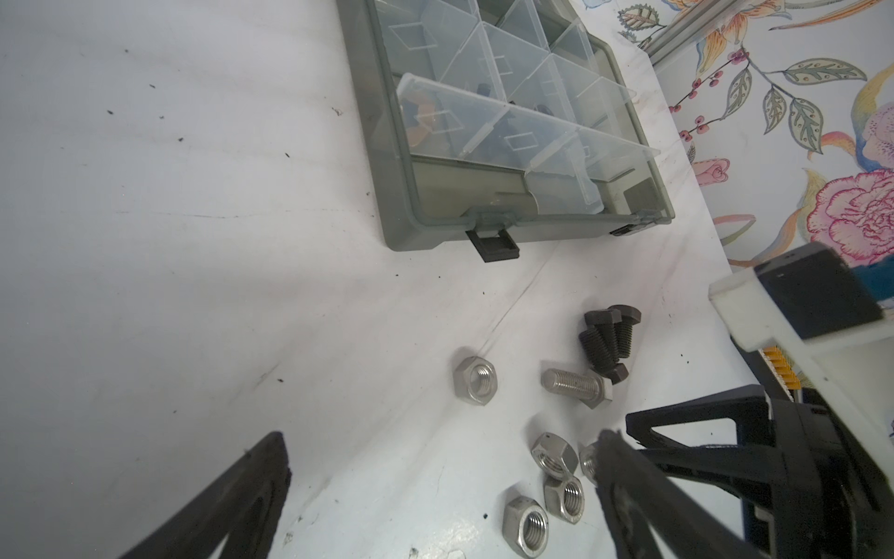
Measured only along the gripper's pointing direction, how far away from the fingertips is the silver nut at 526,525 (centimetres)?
approx. 3.6 centimetres
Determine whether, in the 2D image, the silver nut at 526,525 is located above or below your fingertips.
below
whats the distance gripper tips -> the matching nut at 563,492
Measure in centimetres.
approx. 14.5 centimetres
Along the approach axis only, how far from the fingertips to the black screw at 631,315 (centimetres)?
approx. 15.8 centimetres
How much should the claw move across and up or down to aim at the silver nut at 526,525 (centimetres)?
right 4.8 centimetres, down 11.1 centimetres
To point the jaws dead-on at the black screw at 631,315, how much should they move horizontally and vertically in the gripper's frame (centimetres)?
right 16.3 centimetres, down 6.2 centimetres
